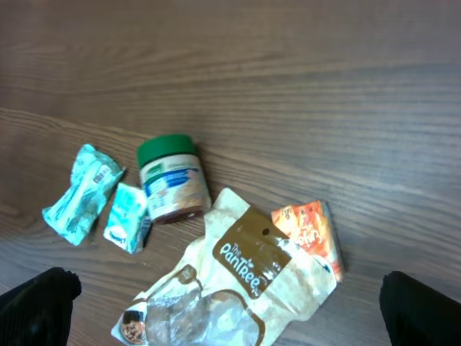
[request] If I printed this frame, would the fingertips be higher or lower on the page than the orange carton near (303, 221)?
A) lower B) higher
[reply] A) lower
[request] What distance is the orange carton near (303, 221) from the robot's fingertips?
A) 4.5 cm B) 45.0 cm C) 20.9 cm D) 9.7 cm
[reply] C) 20.9 cm
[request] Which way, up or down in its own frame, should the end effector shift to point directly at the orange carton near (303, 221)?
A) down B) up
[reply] A) down
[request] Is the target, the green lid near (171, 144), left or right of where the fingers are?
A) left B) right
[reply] A) left
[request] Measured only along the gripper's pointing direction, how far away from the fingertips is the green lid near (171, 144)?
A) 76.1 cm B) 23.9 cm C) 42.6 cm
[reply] B) 23.9 cm
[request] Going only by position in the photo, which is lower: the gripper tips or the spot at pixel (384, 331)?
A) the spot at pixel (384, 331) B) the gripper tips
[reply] A) the spot at pixel (384, 331)
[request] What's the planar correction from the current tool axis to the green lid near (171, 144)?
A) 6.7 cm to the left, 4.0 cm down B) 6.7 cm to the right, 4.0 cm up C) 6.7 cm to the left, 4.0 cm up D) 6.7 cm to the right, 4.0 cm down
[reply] A) 6.7 cm to the left, 4.0 cm down
